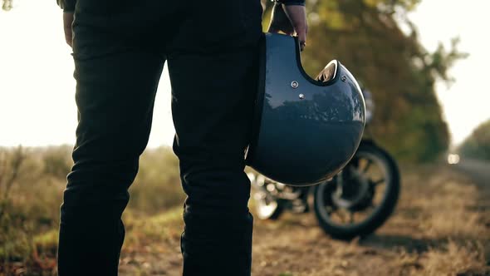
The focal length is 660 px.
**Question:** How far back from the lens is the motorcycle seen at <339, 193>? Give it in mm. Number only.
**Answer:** 4431

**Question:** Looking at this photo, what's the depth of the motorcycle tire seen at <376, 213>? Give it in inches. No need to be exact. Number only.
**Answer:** 162

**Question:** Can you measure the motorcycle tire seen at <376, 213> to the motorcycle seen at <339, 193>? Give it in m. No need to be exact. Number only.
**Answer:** 0.39

